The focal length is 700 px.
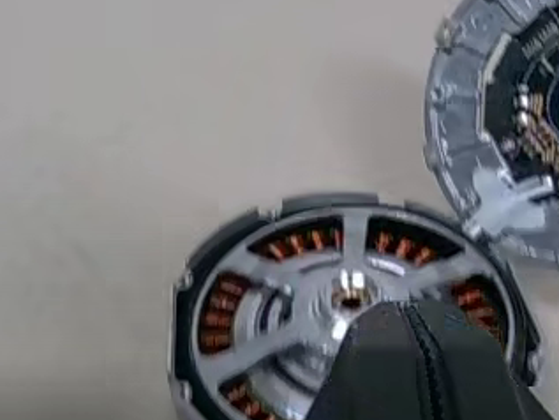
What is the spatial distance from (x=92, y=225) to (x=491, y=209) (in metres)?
0.129

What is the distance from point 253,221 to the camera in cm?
19.6

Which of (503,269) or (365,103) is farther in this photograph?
(365,103)

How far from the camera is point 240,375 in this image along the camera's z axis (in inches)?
6.42

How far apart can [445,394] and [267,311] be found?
109 mm

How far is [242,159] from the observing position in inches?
10.24

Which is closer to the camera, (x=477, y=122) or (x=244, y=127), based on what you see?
(x=477, y=122)

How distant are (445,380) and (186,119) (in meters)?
0.220

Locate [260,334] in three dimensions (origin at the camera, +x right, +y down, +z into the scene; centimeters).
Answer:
(-0.5, 3.1, 17.2)

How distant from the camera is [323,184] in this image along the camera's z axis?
0.250 meters

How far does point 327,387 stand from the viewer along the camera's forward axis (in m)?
0.080

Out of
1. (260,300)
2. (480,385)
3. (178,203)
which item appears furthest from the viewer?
(178,203)

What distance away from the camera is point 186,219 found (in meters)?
0.237

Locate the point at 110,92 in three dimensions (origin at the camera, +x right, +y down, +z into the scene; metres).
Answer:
(-0.069, -0.048, 0.294)

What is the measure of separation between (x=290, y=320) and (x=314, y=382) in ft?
0.063

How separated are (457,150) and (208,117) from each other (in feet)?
0.383

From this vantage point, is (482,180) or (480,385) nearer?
(480,385)

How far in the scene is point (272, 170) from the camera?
0.256 meters

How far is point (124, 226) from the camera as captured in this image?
0.769 ft

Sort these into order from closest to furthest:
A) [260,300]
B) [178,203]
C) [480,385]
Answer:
[480,385], [260,300], [178,203]

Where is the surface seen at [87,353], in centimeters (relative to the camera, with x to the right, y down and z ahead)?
(-5.4, 4.0, 19.7)

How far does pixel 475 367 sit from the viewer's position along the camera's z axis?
0.074 metres

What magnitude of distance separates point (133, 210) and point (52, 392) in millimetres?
73
